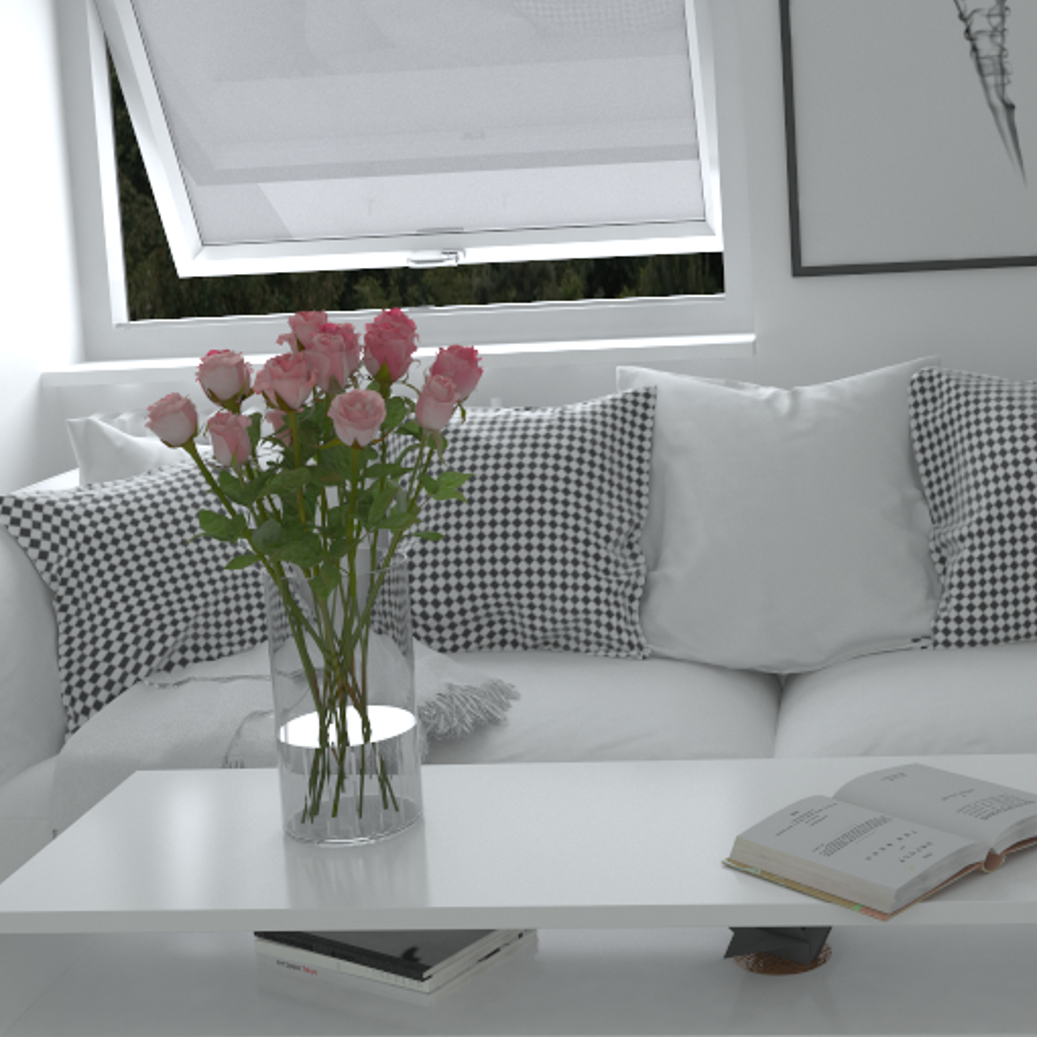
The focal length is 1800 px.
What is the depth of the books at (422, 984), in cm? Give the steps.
Opposite edges: (255, 950), (536, 945)
Actual size ≈ 32.2 cm
Size in pixels = √((536 − 255)² + (950 − 945)²) = 281 px
Depth = focal length × actual size / size in pixels = 1800 × 32.2 / 281 = 206.3 cm
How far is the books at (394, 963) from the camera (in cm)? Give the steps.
Opposite edges: (255, 946), (534, 941)
Actual size ≈ 31.9 cm
Size in pixels = √((534 − 255)² + (946 − 941)²) = 279 px
Depth = focal length × actual size / size in pixels = 1800 × 31.9 / 279 = 205.8 cm
